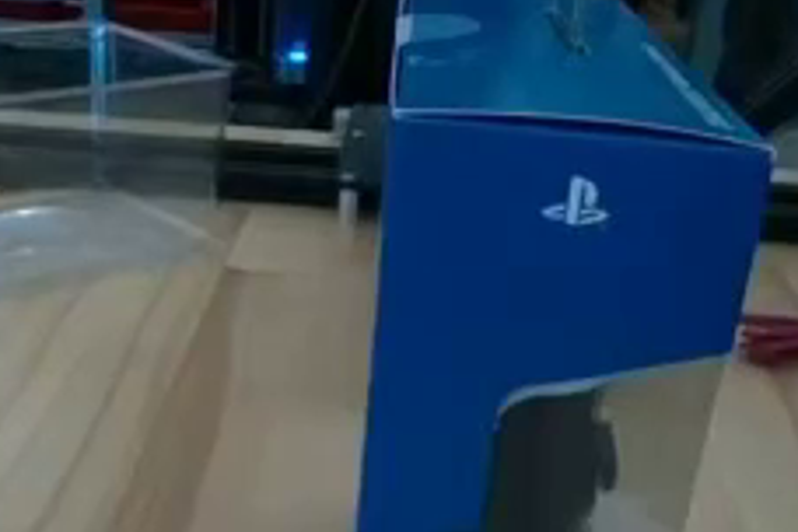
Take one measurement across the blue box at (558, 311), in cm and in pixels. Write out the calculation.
Real size ~ 6.4 cm
Edges: (378, 298), (734, 325)
Size in the image = sqrt((734 - 378)**2 + (325 - 298)**2) = 357 px
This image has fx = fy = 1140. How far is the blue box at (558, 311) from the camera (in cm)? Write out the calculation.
Distance from the camera = focal length * real size / size in the image = 1140 * 6.4 / 357 = 20.4 cm
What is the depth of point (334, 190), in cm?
73.7
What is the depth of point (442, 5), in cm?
28.5
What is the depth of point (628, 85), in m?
0.217
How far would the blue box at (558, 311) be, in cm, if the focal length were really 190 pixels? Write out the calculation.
Distance from the camera = focal length * real size / size in the image = 190 * 6.4 / 357 = 3.4 cm
